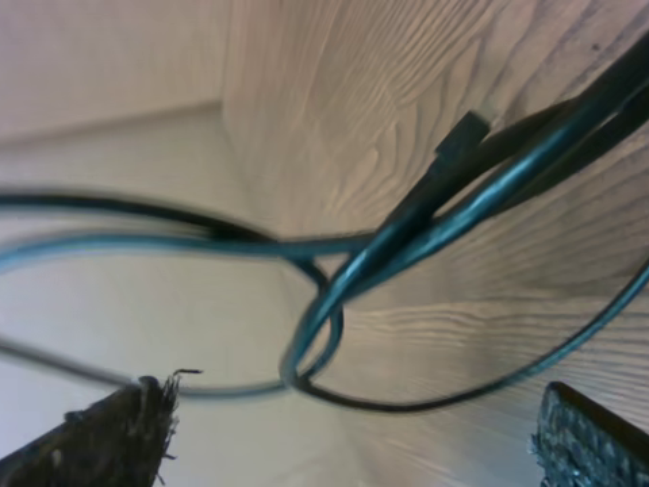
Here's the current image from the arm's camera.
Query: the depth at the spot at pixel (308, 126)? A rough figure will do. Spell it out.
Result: Four hundred fourteen millimetres
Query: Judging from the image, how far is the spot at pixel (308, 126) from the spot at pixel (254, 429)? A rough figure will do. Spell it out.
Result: Five hundred nine millimetres
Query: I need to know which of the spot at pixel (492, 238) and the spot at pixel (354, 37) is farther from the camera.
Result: The spot at pixel (354, 37)
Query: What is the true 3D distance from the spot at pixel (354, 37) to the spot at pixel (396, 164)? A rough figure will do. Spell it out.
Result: Eighty-eight millimetres
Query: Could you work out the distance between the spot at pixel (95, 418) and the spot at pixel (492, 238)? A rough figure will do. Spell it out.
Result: Two hundred three millimetres
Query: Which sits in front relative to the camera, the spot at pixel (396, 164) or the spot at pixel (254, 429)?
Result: The spot at pixel (396, 164)
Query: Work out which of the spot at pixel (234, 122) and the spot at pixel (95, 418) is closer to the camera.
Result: The spot at pixel (95, 418)
